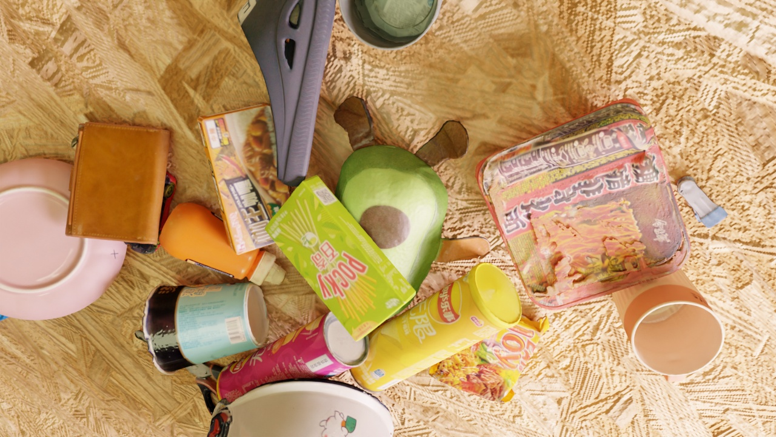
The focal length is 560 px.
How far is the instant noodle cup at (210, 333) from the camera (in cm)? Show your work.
Edge pixels: (136, 336), (264, 299)
Real span across the view ≈ 16.2 cm
Span in pixels = sqrt((264 - 136)^2 + (336 - 299)^2) = 133 px
Depth = focal length * real span / span in pixels = 560 * 16.2 / 133 = 68.2 cm
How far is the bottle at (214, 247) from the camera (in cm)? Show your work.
Edge pixels: (161, 229), (285, 272)
Real span across the view ≈ 15.5 cm
Span in pixels = sqrt((285 - 161)^2 + (272 - 229)^2) = 131 px
Depth = focal length * real span / span in pixels = 560 * 15.5 / 131 = 66.3 cm
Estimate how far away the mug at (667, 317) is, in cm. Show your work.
Edge pixels: (654, 280), (690, 373)
Real span across the view ≈ 10.4 cm
Span in pixels = sqrt((690 - 654)^2 + (373 - 280)^2) = 100 px
Depth = focal length * real span / span in pixels = 560 * 10.4 / 100 = 58.2 cm
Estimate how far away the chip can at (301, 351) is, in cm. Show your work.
Edge pixels: (220, 398), (349, 334)
Real span across the view ≈ 17.5 cm
Span in pixels = sqrt((349 - 220)^2 + (398 - 334)^2) = 144 px
Depth = focal length * real span / span in pixels = 560 * 17.5 / 144 = 68.1 cm
